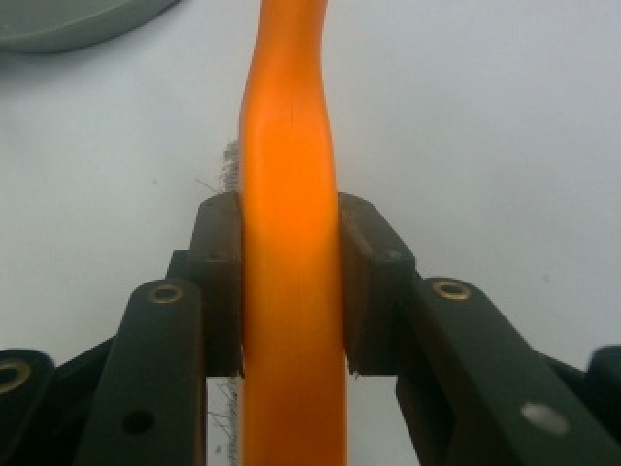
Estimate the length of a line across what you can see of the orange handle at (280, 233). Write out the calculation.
Physical size: about 2.0 cm
Endpoints: (243, 233), (336, 233)
Size in pixels = 336 - 243 = 93 px
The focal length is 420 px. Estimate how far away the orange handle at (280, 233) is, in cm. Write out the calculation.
Depth = focal length * physical size / size in pixels = 420 * 2.0 / 93 = 9.0 cm
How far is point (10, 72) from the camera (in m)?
0.283
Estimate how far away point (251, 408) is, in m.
0.086
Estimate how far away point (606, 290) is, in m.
0.186
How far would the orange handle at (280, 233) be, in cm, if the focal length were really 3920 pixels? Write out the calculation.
Depth = focal length * physical size / size in pixels = 3920 * 2.0 / 93 = 84.3 cm
